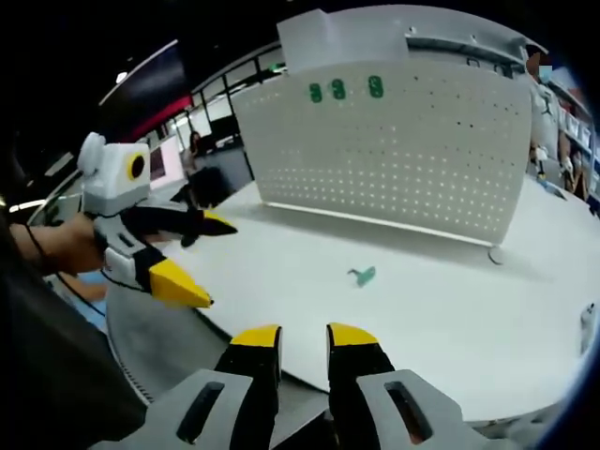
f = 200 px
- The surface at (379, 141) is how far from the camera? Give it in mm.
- Approx. 346 millimeters
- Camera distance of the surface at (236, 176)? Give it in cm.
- Approx. 248.5 centimeters
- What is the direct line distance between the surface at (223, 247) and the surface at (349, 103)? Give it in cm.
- Approx. 46.7 centimeters
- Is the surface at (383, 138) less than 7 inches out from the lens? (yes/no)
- No
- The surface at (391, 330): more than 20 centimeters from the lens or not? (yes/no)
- Yes
